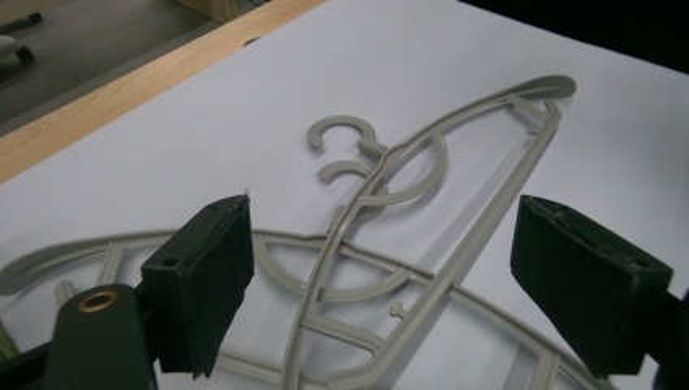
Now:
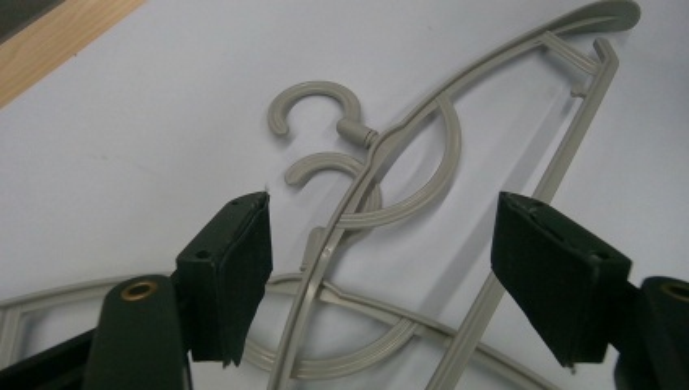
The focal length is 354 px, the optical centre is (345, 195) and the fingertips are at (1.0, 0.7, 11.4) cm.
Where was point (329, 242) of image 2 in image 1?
[349, 215]
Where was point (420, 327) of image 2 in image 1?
[413, 273]
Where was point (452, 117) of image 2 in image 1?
[441, 143]
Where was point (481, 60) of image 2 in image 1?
[464, 109]
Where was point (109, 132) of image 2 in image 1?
[190, 139]
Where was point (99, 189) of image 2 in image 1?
[179, 175]
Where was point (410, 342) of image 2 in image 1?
[407, 283]
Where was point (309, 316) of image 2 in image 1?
[331, 262]
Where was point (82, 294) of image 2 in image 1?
[158, 239]
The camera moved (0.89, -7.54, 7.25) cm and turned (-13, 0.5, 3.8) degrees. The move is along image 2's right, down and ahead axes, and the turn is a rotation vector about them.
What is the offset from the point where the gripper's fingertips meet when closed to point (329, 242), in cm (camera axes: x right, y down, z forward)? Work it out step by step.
In image 1: (349, 215)
Lens distortion: small
With the camera's turn undone = (349, 215) rotated by (13, -0.5, -3.8) degrees = (345, 134)
Parallax in y = 134 − 242 = -108 px
Pixels from centre = 134 − 195 = -61 px
Depth = (focal length × move down − pixels from centre × move ahead) / parallax = (354 × (-7.54) − (-61) × 7.25) / (-108) = (-2669.16 − (-442.25)) / (-108) = -2226.91 / (-108) = 20.6 cm
Right of the camera = (x − centre x) × depth / focal length = (329 − 345) × 20.6 / 354 = -0.9 cm
Down from the camera = (y − centre y) × depth / focal length = (242 − 195) × 20.6 / 354 = 2.7 cm
From the fingertips = (right, down, depth) − fingertips = (-0.9, 2.7, 20.6) − (1.0, 0.7, 11.4) = (-1.9, 2.0, 9.2) cm
Between the fingers? no
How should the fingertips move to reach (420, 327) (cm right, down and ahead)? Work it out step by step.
In image 1: (413, 273)
Lens distortion: small
With the camera's turn undone = (413, 273) rotated by (13, -0.5, -3.8) degrees = (411, 187)
Parallax in y = 187 − 327 = -140 px
Pixels from centre = 187 − 195 = -8 px
Depth = (focal length × move down − pixels from centre × move ahead) / parallax = (354 × (-7.54) − (-8) × 7.25) / (-140) = (-2669.16 − (-58)) / (-140) = -2611.16 / (-140) = 18.7 cm
Right of the camera = (x − centre x) × depth / focal length = (420 − 345) × 18.7 / 354 = 4.0 cm
Down from the camera = (y − centre y) × depth / focal length = (327 − 195) × 18.7 / 354 = 7.0 cm
From the fingertips = (right, down, depth) − fingertips = (4.0, 7.0, 18.7) − (1.0, 0.7, 11.4) = (3.0, 6.3, 7.3) cm
Between the fingers? no
